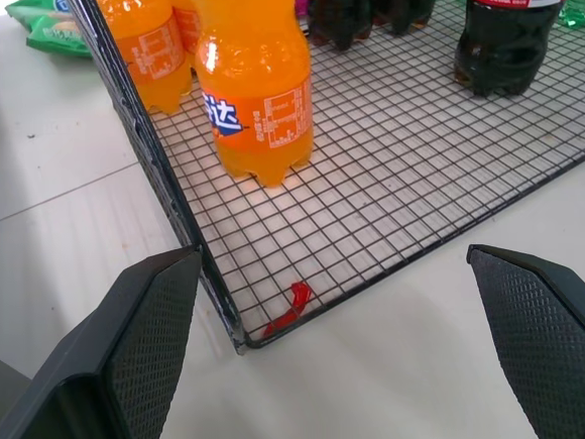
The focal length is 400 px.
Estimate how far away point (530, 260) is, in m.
0.082
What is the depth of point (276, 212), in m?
0.239
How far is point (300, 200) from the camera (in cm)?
24.3
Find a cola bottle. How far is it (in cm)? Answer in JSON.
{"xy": [511, 9], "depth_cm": 24.3}
